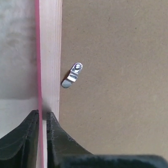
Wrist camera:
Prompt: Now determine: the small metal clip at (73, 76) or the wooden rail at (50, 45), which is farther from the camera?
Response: The small metal clip

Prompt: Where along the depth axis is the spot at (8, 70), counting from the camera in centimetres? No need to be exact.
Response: About 13 cm

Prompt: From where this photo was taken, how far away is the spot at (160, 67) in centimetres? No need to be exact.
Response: About 19 cm

